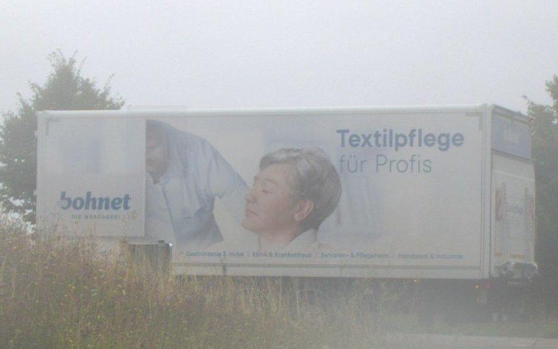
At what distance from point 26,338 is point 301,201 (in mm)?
16662

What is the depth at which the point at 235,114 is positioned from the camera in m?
33.6

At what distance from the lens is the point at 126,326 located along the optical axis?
56.0 ft

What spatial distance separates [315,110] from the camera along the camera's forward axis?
33.1 metres

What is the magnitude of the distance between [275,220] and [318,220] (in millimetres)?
660

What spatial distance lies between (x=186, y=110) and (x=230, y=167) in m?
1.11

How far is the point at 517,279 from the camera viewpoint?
105 feet

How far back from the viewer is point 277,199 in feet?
109

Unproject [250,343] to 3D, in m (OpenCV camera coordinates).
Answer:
(-0.23, 1.40, 18.44)

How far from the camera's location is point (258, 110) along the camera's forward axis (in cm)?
3350

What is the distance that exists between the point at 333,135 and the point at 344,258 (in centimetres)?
183

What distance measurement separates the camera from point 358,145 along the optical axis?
108 feet

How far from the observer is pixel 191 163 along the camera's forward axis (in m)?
33.9

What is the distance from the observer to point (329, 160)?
3307 centimetres

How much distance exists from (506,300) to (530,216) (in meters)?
1.27

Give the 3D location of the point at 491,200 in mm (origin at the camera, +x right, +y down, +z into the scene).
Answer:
(3069, 371, 32169)

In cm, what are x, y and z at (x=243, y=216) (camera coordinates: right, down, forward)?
(-54, 63, 3350)
